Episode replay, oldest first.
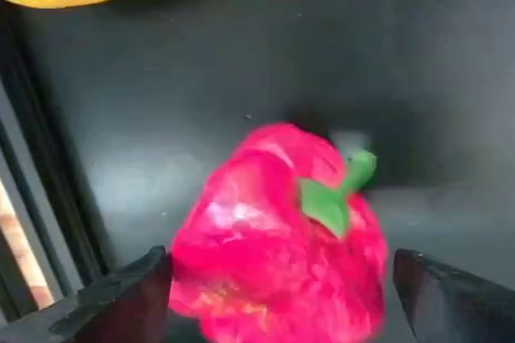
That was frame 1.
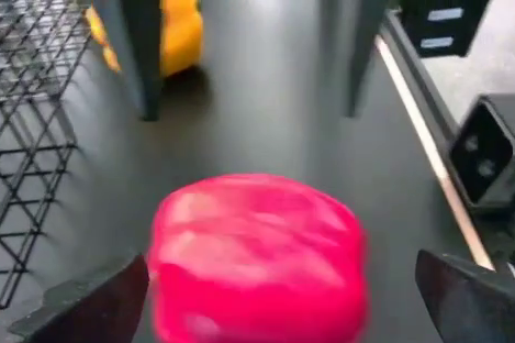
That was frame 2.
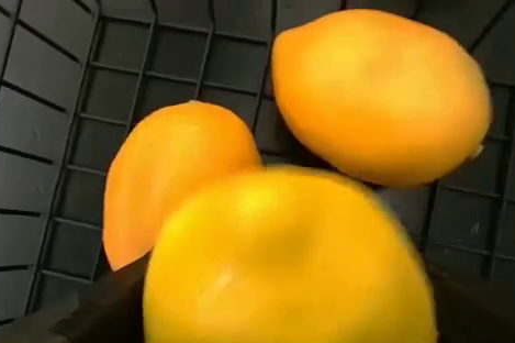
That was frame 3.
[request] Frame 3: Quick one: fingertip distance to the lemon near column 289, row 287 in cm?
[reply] 4.1 centimeters
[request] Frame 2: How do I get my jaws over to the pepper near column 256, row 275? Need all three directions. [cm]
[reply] left: 0.9 centimeters; down: 0.5 centimeters; forward: 0.0 centimeters
